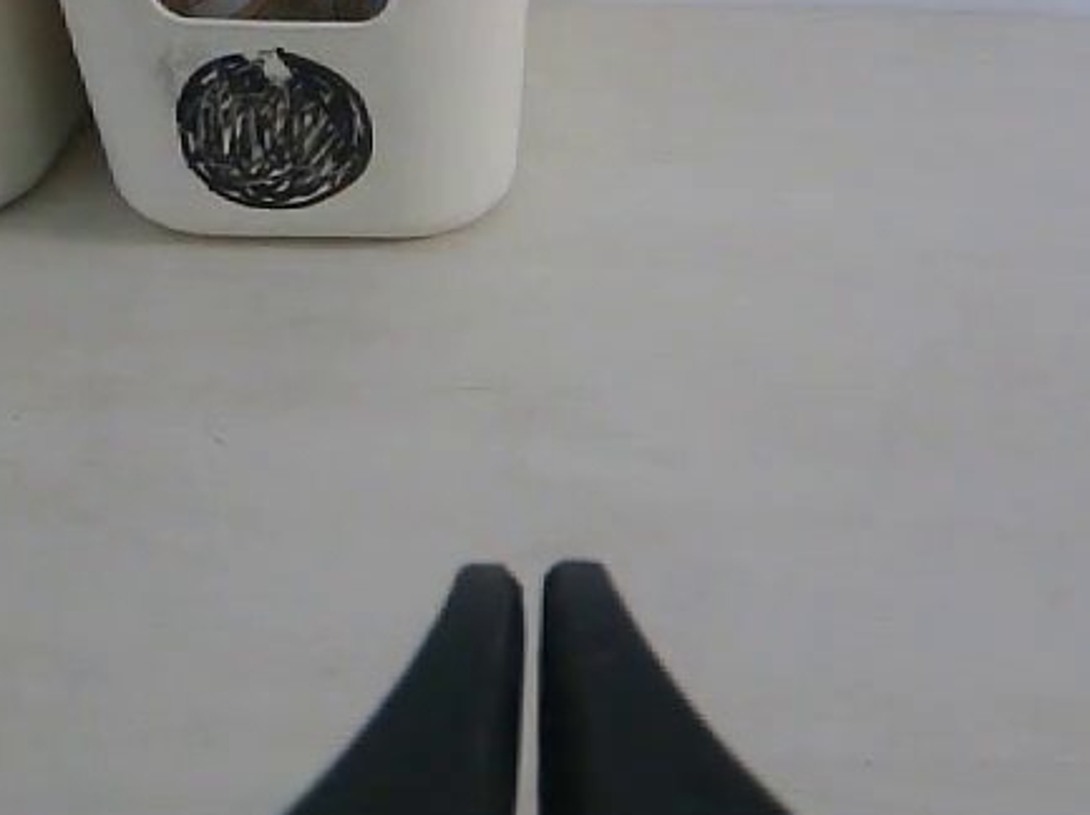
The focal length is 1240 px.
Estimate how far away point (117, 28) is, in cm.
41.5
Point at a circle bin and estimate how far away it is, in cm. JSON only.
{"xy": [414, 91], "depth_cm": 42.8}
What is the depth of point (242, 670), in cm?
31.5
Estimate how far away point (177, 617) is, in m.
0.33
